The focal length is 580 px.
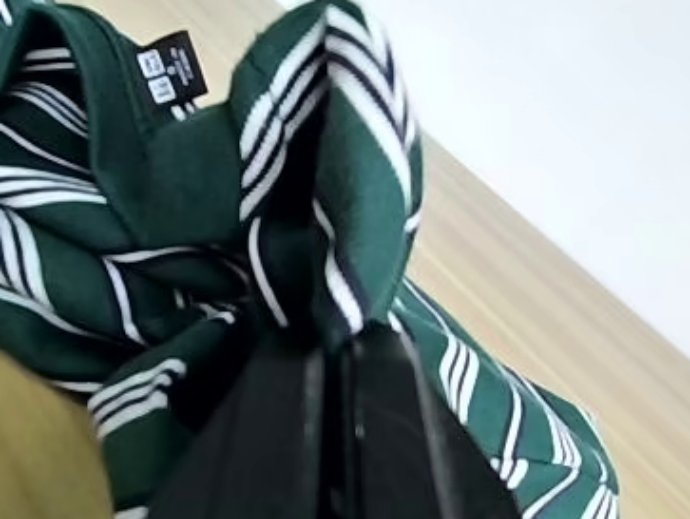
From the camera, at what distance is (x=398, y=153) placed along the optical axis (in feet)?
0.276

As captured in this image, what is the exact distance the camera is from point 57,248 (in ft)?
0.459

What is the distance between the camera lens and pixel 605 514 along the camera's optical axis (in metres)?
0.181

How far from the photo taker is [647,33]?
1.886 feet

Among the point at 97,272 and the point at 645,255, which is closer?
the point at 97,272

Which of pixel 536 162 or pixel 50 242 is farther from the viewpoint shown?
pixel 536 162

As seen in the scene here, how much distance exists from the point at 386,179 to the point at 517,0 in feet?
1.969

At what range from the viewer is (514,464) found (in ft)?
0.572

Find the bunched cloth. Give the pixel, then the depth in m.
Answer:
(327,181), 0.084 m

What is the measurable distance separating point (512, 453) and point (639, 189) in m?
0.492

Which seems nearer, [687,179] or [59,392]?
[59,392]

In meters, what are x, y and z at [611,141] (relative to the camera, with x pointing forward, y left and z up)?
(0.597, -0.253, 0.112)

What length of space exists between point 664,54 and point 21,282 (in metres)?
0.602

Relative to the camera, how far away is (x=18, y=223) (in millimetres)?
139

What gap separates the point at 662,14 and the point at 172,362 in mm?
604

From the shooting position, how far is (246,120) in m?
0.090

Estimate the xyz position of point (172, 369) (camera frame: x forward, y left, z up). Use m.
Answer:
(0.114, 0.035, -0.023)

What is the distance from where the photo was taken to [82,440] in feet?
0.432
